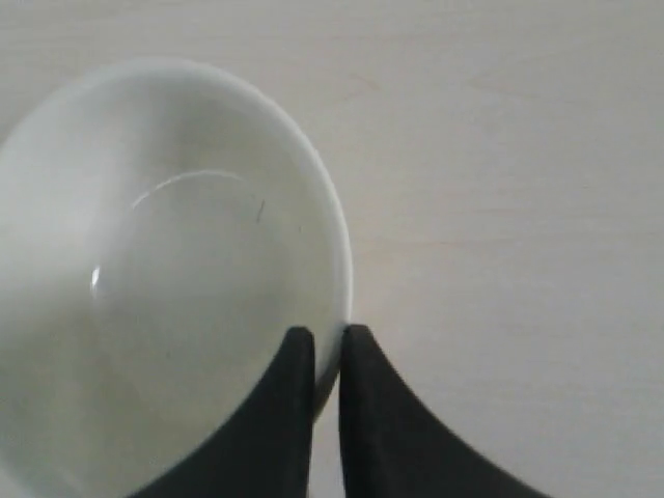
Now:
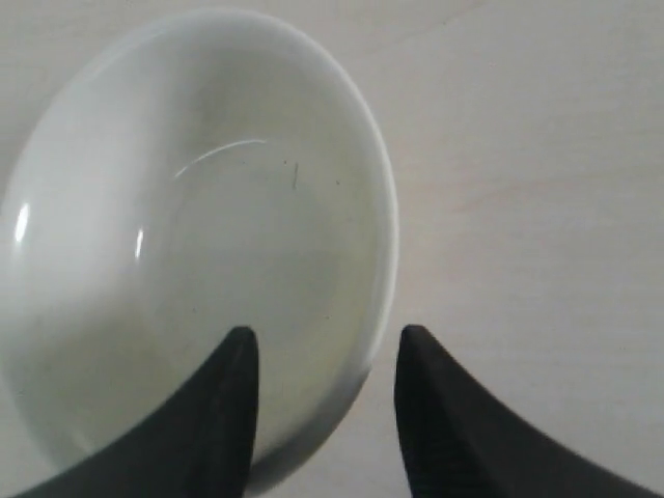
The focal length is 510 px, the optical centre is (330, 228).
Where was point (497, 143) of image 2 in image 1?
[373, 208]
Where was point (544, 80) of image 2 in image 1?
[413, 157]
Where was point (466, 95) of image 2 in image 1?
[352, 164]
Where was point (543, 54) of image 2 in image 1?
[414, 135]
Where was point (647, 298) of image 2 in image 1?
[475, 348]
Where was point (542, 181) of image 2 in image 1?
[405, 243]
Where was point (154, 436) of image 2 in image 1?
on the gripper
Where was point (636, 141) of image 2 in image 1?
[477, 217]
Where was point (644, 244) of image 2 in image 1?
[477, 303]
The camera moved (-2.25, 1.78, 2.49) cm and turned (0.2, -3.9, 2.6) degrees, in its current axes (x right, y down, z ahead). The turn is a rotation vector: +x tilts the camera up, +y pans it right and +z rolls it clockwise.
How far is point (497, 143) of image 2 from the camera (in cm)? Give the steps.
In image 1: (373, 208)
Lens distortion: small
Corrected for the turn = (373, 208) rotated by (-0.2, 3.9, -2.6) degrees = (407, 207)
Shift in x = 407 - 497 = -90 px
Pixels from centre = 407 - 330 = 77 px
Depth = (focal length * move right - pixels from centre * move ahead) / shift = (510 * (-2.25) - 77 * 2.49) / (-90) = (-1147.5 - 191.73) / (-90) = -1339.23 / (-90) = 14.9 cm
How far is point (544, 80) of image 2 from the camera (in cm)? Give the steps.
In image 1: (413, 157)
Lens distortion: small
Corrected for the turn = (413, 157) rotated by (-0.2, 3.9, -2.6) degrees = (446, 153)
Shift in x = 446 - 544 = -98 px
Pixels from centre = 446 - 330 = 116 px
Depth = (focal length * move right - pixels from centre * move ahead) / shift = (510 * (-2.25) - 116 * 2.49) / (-98) = (-1147.5 - 288.84) / (-98) = -1436.34 / (-98) = 14.7 cm
